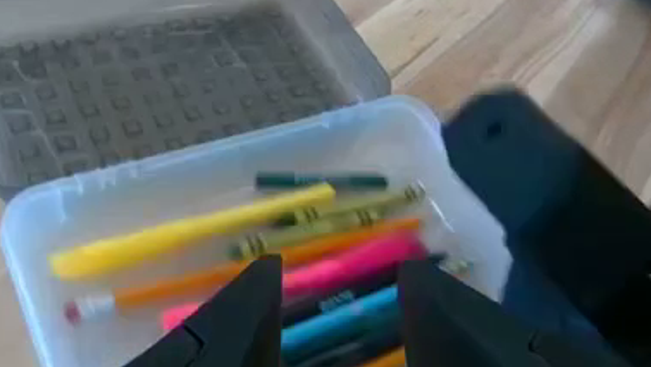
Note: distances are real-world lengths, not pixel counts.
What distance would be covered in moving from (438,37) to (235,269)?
25.9 centimetres

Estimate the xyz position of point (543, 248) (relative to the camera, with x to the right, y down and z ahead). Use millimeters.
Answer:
(54, 16, 141)

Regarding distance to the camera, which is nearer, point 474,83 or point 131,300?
point 131,300

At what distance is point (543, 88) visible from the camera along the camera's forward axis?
1.426ft

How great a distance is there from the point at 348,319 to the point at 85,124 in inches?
6.60

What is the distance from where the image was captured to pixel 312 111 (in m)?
0.337

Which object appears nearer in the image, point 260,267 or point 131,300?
point 260,267

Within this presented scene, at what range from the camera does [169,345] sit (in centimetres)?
6.9

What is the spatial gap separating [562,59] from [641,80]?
0.257 feet

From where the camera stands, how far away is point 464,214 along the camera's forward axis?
1.003ft

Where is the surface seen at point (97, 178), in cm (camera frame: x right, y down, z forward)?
(-11.1, -0.2, 26.6)

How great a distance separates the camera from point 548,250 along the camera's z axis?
0.142 m

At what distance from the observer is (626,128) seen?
1.435 feet

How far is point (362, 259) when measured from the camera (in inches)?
11.25

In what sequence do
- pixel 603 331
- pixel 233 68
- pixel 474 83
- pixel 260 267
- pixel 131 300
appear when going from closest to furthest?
pixel 260 267 < pixel 603 331 < pixel 131 300 < pixel 233 68 < pixel 474 83

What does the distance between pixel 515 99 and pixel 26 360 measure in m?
0.208

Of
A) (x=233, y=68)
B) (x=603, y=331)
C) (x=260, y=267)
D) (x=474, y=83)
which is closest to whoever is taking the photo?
(x=260, y=267)

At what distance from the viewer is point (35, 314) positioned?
22.9 cm

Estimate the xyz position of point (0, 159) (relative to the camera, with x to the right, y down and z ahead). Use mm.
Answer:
(-157, -12, 261)

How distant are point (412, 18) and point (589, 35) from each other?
7.04 inches

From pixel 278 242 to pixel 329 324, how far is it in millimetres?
48

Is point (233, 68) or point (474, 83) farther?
point (474, 83)

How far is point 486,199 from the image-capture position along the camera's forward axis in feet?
0.488
